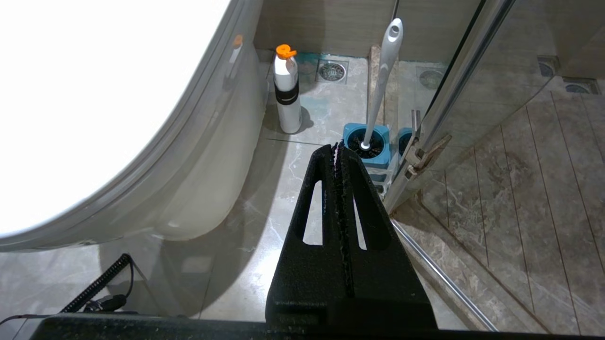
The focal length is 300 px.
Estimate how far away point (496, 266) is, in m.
0.636
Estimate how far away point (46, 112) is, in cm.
37.6
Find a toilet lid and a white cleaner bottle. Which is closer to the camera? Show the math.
Toilet lid: at (99, 58), depth ~ 41.6 cm
White cleaner bottle: at (284, 64), depth ~ 63.5 cm
Comparison: 41.6 < 63.5
Answer: toilet lid
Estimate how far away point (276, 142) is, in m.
0.822
